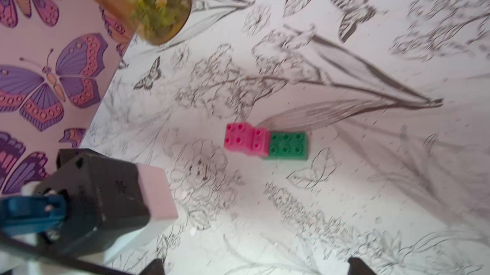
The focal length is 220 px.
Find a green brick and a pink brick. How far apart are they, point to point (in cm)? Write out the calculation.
Green brick: pixel (289, 144), depth ≈ 28.7 cm
Pink brick: pixel (239, 131), depth ≈ 27.9 cm
Difference in the image plane ≈ 6.6 cm
Depth difference = 28.7 − 27.9 = 0.8 cm
Straight-line distance = √(difference in the image plane² + depth difference²) = √(6.6² + 0.8²) = 6.6 cm
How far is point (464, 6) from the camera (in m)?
0.267
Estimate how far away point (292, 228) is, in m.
0.276
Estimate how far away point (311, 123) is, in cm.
30.4
